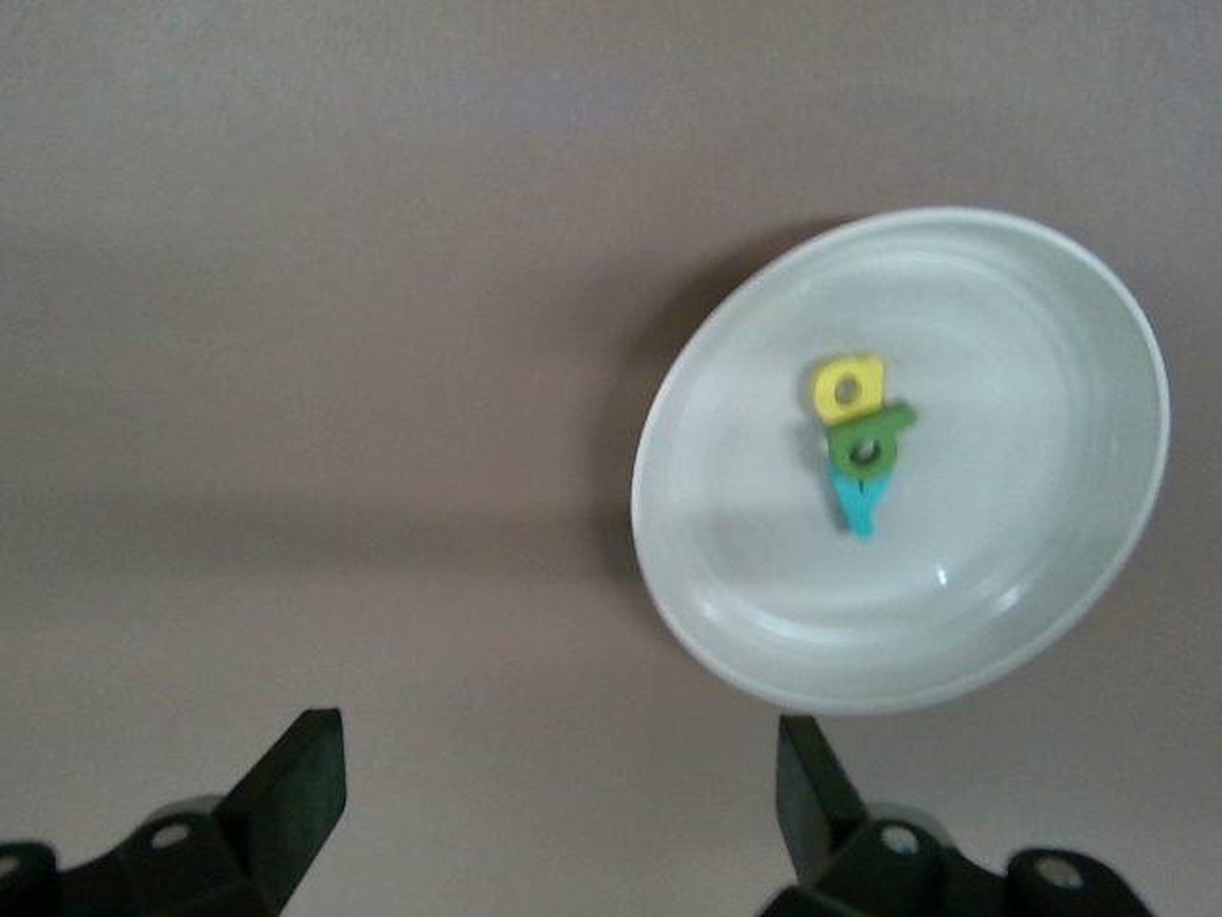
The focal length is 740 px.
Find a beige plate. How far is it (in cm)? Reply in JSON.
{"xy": [1032, 574], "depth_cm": 30.3}
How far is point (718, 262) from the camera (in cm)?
25.8
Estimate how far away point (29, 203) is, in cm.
23.7
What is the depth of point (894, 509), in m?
0.296
